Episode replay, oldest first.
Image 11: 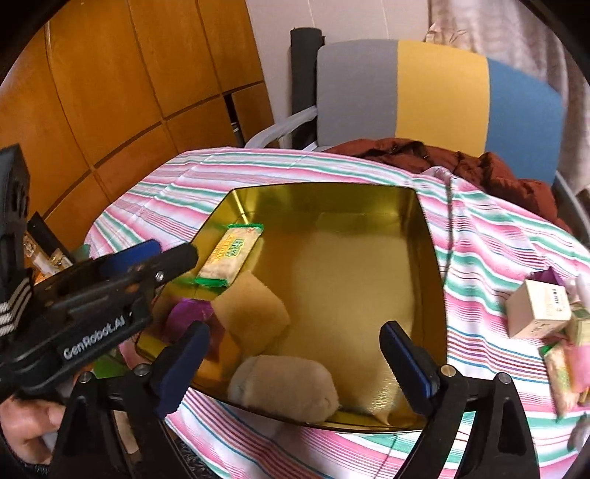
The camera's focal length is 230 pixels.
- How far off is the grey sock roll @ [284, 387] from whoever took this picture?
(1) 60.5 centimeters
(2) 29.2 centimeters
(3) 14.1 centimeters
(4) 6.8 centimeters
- 3
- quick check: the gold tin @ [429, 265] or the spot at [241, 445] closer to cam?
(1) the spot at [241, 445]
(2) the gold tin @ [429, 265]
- 1
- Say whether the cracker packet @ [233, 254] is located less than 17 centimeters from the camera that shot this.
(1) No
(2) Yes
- 1
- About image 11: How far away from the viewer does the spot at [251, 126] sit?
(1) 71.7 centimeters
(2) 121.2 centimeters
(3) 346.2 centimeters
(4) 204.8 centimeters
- 2
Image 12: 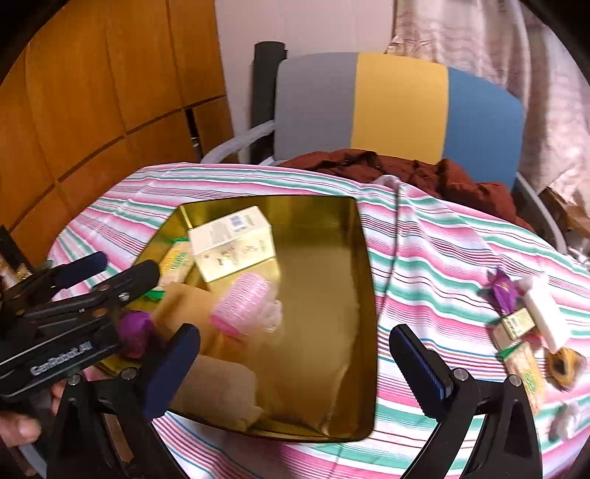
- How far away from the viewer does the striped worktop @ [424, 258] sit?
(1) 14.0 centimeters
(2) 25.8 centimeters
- 2
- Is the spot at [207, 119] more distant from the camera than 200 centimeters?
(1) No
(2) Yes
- 1
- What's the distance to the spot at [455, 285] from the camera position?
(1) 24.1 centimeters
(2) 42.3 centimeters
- 1
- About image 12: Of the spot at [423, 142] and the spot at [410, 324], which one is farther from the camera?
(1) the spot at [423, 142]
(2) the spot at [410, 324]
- 1
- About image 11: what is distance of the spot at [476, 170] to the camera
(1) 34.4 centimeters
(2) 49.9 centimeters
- 2
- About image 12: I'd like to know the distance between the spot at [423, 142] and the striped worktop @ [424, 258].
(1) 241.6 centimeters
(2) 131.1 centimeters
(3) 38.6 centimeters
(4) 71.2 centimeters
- 4
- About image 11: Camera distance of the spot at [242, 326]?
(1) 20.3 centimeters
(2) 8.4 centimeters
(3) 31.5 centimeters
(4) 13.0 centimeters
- 1
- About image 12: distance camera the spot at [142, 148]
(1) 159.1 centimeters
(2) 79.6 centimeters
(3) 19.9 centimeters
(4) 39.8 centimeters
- 2
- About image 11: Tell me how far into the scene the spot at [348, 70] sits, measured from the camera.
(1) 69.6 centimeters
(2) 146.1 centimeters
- 1
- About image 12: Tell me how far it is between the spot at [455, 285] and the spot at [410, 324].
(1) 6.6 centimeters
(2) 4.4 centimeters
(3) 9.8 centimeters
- 3
